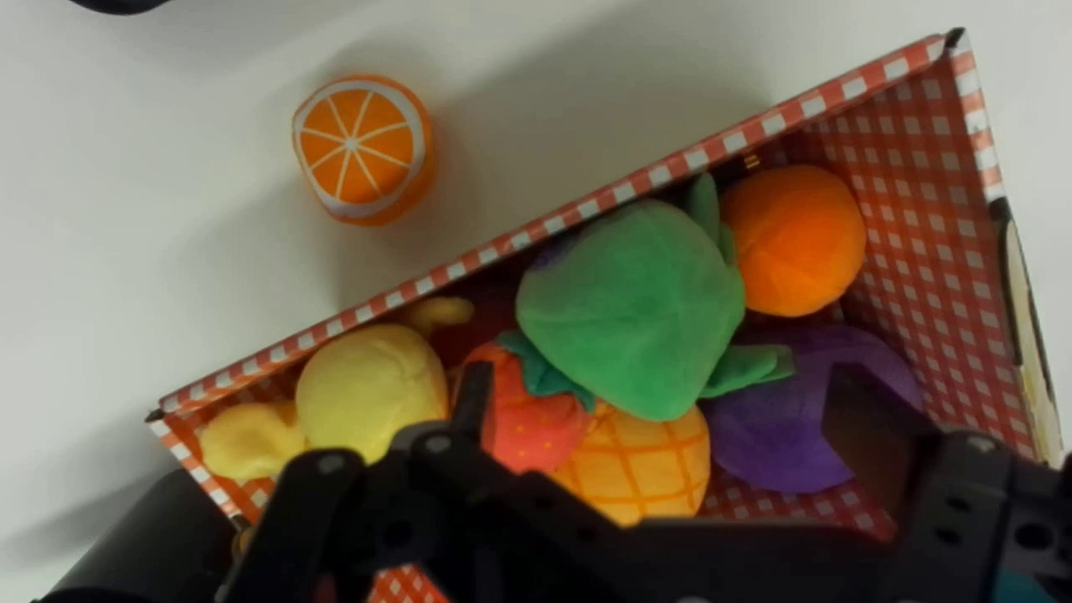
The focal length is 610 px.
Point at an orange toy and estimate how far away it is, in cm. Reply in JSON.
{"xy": [363, 131], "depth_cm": 21.9}
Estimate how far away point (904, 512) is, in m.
0.090
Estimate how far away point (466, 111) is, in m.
0.255
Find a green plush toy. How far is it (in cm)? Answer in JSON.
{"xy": [631, 296], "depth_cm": 17.1}
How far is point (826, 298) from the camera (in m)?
0.220
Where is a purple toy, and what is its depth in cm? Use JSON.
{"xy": [772, 449], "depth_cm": 23.2}
